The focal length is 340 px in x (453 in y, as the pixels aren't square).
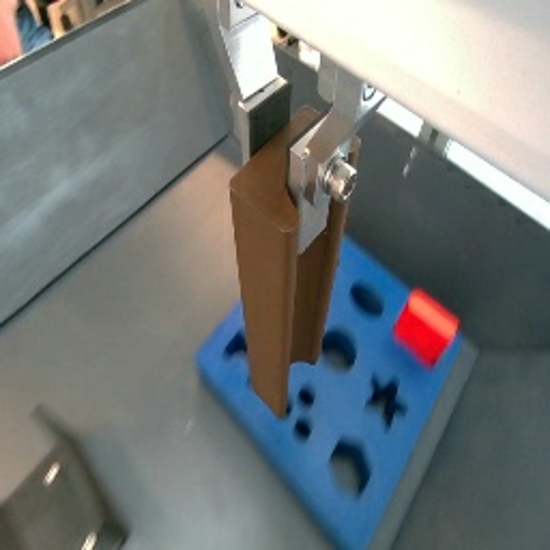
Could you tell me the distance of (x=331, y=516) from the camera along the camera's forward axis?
0.319 m

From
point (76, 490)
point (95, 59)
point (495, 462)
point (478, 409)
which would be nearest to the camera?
point (495, 462)

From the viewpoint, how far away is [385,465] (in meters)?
0.340

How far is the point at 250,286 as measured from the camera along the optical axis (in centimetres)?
16.1

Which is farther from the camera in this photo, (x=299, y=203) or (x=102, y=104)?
(x=102, y=104)

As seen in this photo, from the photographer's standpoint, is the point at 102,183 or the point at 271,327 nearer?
the point at 271,327

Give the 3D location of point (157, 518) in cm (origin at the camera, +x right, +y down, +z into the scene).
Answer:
(-12.1, 19.9, 36.2)

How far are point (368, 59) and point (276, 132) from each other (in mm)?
65

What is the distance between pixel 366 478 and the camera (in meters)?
0.348

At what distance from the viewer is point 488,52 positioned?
0.061 m

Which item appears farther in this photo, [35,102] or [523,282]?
[35,102]

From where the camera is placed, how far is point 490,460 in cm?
34.3

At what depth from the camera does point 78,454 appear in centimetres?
36.2

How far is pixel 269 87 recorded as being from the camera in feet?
0.421

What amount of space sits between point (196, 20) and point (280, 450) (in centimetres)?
52.5

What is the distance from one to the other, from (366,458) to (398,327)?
0.120m

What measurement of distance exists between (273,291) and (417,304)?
0.878 ft

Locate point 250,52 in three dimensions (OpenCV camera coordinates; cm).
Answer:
(-0.7, -6.0, 12.0)

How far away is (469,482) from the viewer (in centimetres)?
34.3

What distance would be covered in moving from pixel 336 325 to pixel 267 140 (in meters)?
0.297

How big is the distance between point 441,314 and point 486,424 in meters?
0.112

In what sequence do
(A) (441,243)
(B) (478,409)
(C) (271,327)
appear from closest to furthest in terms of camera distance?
1. (C) (271,327)
2. (B) (478,409)
3. (A) (441,243)

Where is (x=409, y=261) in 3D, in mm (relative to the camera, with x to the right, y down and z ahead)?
(199, -15, 474)
